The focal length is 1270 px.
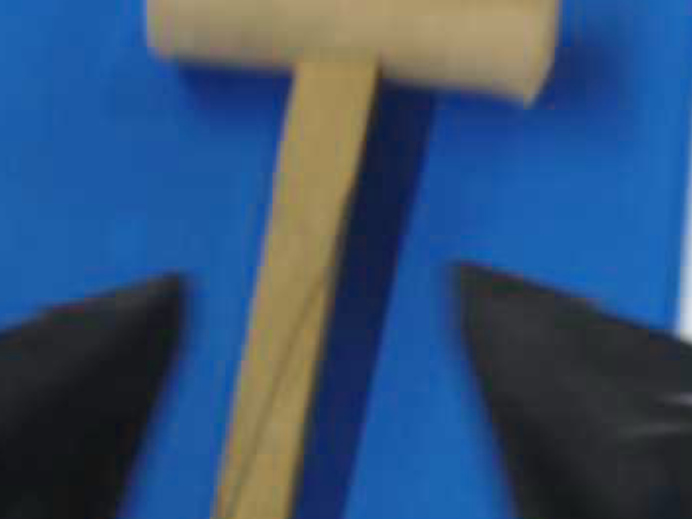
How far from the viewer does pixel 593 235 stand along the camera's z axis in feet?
1.137

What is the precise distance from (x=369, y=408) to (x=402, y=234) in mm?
52

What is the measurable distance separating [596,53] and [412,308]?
10.1cm

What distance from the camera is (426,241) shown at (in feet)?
1.147

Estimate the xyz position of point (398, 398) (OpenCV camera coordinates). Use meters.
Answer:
(0.014, 0.036, 0.328)

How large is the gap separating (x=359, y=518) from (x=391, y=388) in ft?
0.115

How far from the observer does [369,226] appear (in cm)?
35.4

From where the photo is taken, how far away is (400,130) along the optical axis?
1.212 feet

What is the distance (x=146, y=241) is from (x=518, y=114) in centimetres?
11.3

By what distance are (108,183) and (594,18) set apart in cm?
15.3

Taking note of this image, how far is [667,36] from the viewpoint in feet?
1.245

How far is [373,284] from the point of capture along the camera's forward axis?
0.344 meters

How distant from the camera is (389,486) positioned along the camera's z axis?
31.5 centimetres

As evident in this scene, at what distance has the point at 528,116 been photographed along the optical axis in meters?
0.368

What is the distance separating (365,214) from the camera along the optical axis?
14.00 inches

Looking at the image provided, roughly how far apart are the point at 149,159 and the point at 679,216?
0.149m

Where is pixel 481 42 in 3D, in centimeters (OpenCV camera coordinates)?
(3.6, -5.8, 34.2)

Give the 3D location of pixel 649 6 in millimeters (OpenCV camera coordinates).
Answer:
(92, -77, 386)
